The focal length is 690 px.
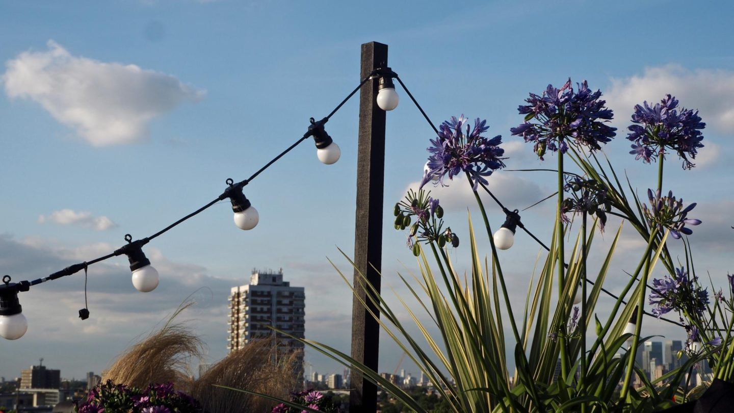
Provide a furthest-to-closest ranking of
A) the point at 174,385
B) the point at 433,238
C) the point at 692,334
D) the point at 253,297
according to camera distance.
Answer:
the point at 253,297, the point at 174,385, the point at 692,334, the point at 433,238

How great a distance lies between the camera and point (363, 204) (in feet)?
11.0

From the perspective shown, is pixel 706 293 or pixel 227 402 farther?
pixel 227 402

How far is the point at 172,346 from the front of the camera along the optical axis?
3795 millimetres

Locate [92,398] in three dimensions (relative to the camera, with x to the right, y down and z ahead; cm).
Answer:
(-126, 88, 314)

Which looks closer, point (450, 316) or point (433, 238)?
point (433, 238)

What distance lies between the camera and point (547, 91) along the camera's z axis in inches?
64.2

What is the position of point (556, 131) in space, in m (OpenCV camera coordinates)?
(0.45, -0.18, 1.61)

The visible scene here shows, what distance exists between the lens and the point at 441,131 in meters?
1.71

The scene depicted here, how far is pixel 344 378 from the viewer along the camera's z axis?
437cm

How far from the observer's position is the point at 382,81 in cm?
348

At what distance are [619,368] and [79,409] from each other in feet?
7.57

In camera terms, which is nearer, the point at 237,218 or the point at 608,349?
the point at 608,349

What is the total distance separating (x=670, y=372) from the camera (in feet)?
6.93

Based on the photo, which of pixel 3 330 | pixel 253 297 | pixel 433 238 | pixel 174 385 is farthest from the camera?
pixel 253 297

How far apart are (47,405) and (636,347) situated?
4.21 meters

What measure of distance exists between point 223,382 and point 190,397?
0.21 meters

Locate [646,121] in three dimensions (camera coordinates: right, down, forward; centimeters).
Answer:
(73, -22, 180)

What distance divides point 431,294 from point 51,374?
1980cm

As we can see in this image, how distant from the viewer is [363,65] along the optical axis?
360cm

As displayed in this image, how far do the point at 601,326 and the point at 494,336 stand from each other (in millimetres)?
335

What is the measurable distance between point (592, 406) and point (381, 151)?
1891 millimetres

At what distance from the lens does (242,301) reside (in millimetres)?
50781
